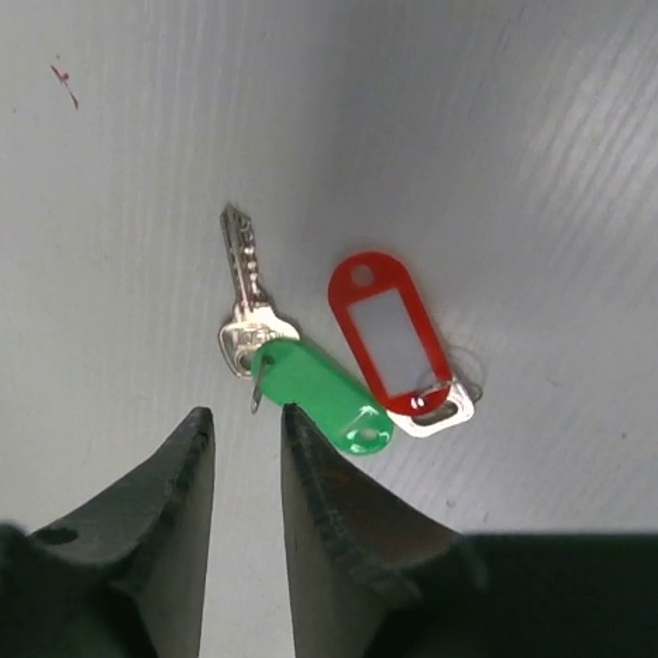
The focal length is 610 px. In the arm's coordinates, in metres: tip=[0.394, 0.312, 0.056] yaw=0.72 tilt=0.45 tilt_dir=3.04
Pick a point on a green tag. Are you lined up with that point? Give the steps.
Green tag: pixel (320, 399)
Where the gripper would land: (284, 346)
Offset right in the picture ≈ 0.012 m
Offset up in the picture ≈ -0.017 m
Picture right, in the arm's axes = (cos(yaw), sin(yaw)) = (cos(0.72), sin(0.72)) = (0.752, 0.659)
Picture up, in the arm's axes = (-sin(yaw), cos(yaw)) = (-0.659, 0.752)
Move = offset right × picture right + offset up × picture up = 0.012 × (0.752, 0.659) + (-0.017) × (-0.659, 0.752) = (0.020, -0.005) m
New position = tip + move = (0.394, 0.312) + (0.020, -0.005) = (0.414, 0.307) m
Distance to move = √(0.020² + (-0.005)²) = 0.021 m
Lined up (within 0.02 m)? 0.021 ≥ 0.02, so no
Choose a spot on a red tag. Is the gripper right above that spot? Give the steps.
Red tag: pixel (390, 338)
Where the gripper would land: (284, 346)
Offset right in the picture ≈ 0.030 m
Offset up in the picture ≈ 0.008 m
Picture right, in the arm's axes = (cos(yaw), sin(yaw)) = (cos(0.72), sin(0.72)) = (0.752, 0.659)
Picture up, in the arm's axes = (-sin(yaw), cos(yaw)) = (-0.659, 0.752)
Move = offset right × picture right + offset up × picture up = 0.030 × (0.752, 0.659) + 0.008 × (-0.659, 0.752) = (0.017, 0.026) m
New position = tip + move = (0.394, 0.312) + (0.017, 0.026) = (0.411, 0.338) m
Distance to move = √(0.017² + 0.026²) = 0.031 m
Lined up (within 0.02 m)? 0.031 ≥ 0.02, so no
